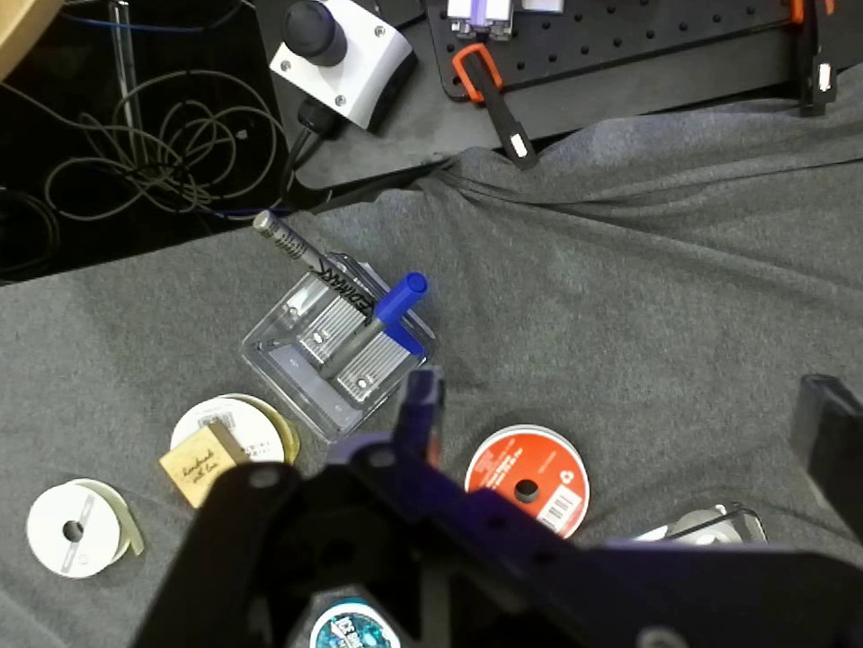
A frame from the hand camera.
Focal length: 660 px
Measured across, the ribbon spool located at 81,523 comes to 9.7 cm.
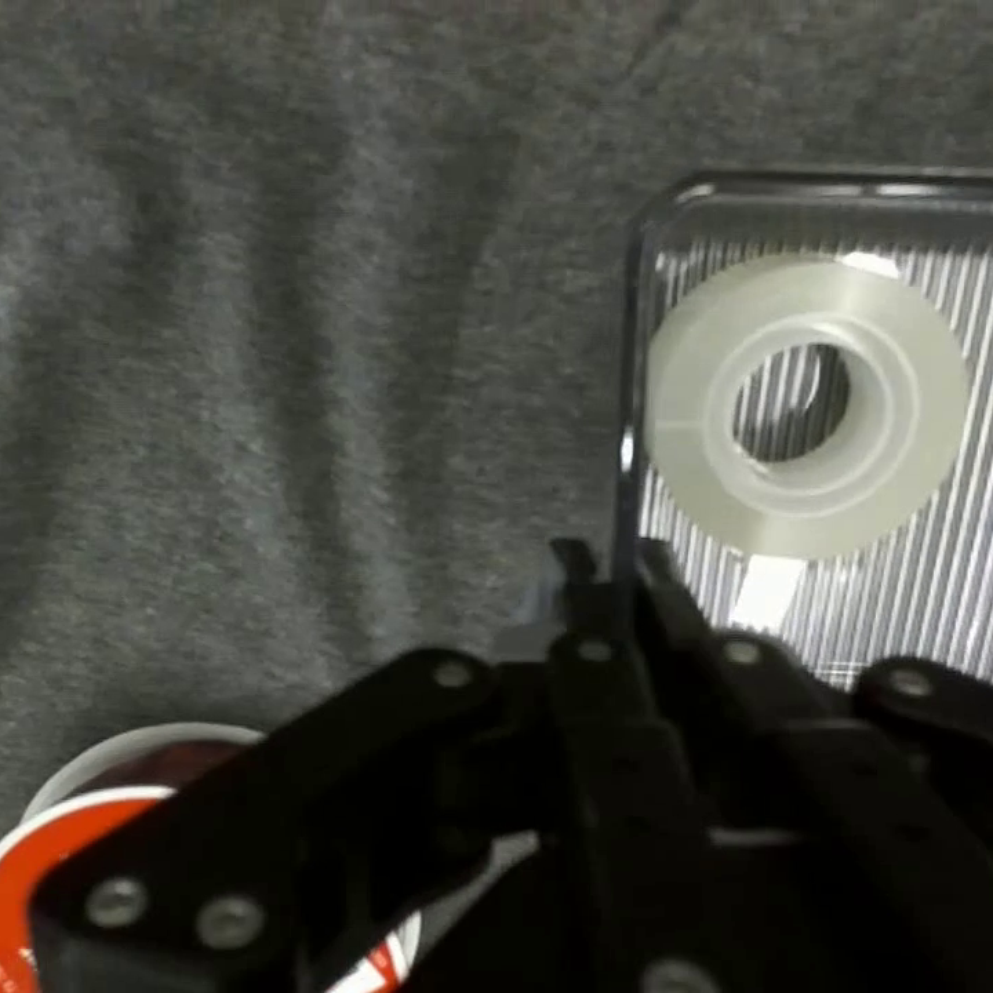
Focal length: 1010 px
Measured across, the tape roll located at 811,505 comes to 6.2 cm.
